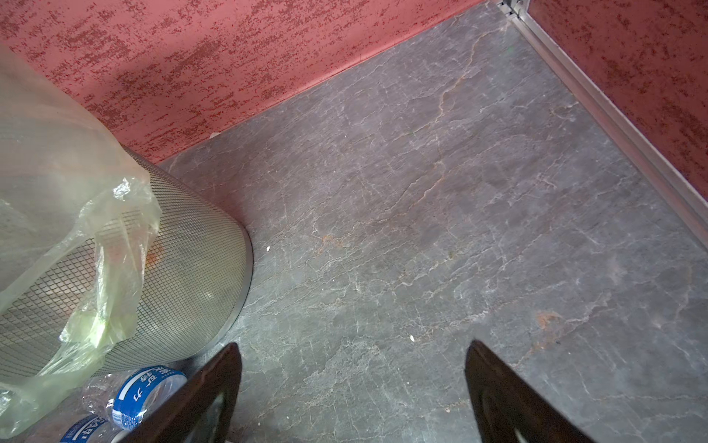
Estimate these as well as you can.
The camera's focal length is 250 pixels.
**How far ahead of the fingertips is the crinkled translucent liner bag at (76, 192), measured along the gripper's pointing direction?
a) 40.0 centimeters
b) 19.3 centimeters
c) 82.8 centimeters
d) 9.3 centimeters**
d)

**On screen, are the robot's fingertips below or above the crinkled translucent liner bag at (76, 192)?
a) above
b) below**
b)

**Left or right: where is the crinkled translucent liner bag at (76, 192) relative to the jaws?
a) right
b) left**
b)

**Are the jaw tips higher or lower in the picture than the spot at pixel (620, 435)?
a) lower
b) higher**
b)

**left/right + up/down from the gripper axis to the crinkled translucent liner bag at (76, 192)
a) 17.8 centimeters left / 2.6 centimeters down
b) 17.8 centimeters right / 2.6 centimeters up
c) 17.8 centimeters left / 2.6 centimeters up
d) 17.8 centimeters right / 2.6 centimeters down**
c)

